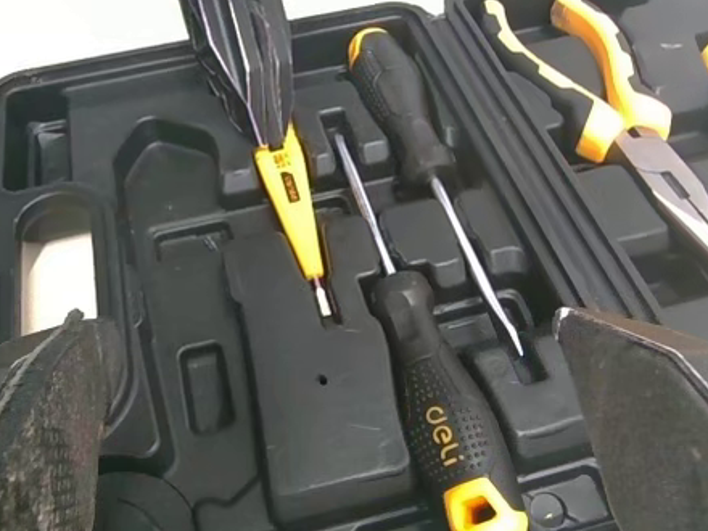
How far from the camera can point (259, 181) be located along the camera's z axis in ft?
0.771

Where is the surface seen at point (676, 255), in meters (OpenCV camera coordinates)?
(0.105, -0.003, 0.215)

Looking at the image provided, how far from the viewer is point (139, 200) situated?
235mm

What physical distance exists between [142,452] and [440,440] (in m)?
0.083

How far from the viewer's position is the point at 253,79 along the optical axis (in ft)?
0.739

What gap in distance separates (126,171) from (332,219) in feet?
0.281

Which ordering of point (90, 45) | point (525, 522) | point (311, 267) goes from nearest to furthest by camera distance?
point (525, 522) → point (311, 267) → point (90, 45)

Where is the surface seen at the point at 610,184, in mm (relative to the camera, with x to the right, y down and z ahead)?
(88, -28, 225)

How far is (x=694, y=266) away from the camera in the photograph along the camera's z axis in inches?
8.34

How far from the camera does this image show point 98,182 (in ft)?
0.751

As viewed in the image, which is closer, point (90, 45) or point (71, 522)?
point (71, 522)

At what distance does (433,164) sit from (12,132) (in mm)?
167

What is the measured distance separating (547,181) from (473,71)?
6.2 cm

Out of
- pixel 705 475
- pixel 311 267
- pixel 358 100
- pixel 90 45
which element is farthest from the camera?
pixel 90 45

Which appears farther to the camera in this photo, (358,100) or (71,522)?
(358,100)

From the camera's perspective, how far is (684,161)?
0.755 feet

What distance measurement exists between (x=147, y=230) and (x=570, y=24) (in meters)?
0.200

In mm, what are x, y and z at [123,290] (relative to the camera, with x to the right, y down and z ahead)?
(-76, 8, 202)

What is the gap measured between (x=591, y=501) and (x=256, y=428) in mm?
94

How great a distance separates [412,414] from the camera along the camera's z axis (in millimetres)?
181

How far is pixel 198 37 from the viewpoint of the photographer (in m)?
0.227

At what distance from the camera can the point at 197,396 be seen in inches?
7.64
